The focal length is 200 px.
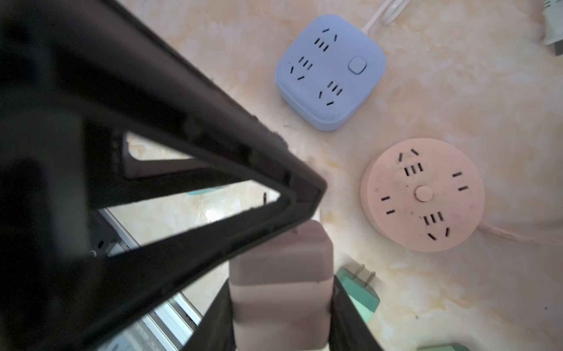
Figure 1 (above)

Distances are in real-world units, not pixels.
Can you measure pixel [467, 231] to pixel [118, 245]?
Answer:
Around 40.3 cm
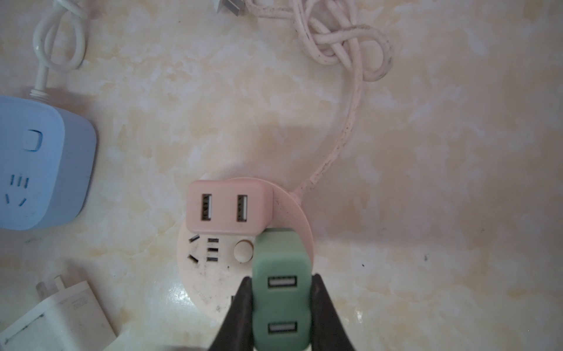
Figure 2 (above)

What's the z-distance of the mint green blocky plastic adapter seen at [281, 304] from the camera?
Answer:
Around 7.2 cm
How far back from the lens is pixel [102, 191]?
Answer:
Around 18.1 cm
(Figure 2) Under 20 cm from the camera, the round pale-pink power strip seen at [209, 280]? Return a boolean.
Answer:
True
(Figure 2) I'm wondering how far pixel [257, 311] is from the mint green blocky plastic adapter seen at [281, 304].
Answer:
Around 0.9 cm
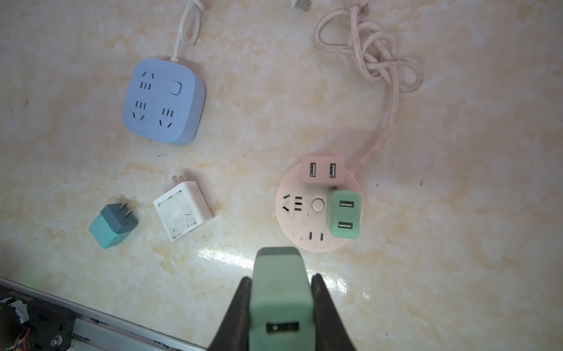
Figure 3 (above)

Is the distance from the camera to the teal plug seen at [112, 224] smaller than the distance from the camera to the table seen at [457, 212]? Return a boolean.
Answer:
False
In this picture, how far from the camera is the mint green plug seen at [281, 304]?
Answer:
Around 7.4 cm
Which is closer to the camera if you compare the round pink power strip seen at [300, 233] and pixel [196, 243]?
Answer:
The round pink power strip seen at [300, 233]
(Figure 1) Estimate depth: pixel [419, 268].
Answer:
Around 20.6 cm
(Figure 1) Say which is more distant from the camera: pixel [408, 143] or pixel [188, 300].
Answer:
Pixel [188, 300]
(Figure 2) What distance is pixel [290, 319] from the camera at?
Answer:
Around 7.0 cm
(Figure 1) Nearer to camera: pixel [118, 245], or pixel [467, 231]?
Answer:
Pixel [467, 231]
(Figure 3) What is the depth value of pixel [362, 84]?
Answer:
Around 25.1 cm
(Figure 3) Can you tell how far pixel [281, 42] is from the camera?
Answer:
Around 26.9 cm
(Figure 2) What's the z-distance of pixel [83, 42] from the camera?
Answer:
Around 18.9 cm
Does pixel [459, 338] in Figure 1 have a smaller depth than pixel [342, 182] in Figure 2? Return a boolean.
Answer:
False
